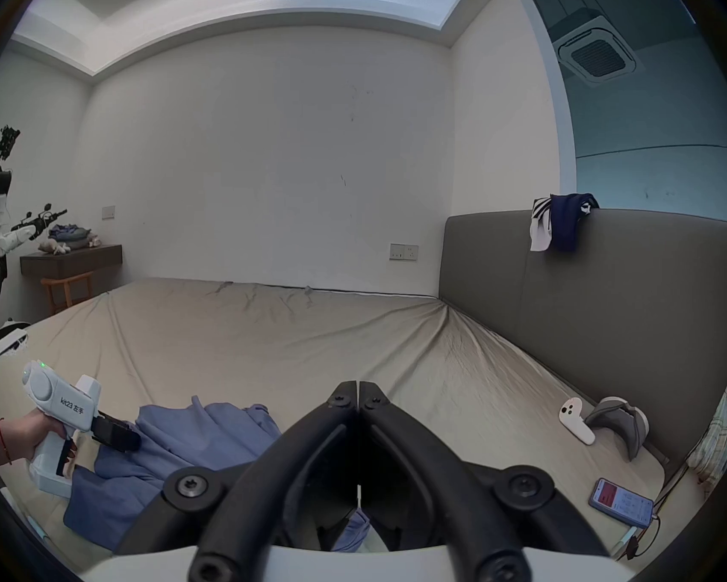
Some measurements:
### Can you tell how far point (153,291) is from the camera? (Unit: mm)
994 mm

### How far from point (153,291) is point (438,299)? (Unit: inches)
65.2 in

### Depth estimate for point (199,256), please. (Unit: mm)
1275 mm

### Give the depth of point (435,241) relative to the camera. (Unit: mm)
1451 mm

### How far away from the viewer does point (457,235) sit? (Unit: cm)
124.4 cm

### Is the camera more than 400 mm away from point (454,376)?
Yep

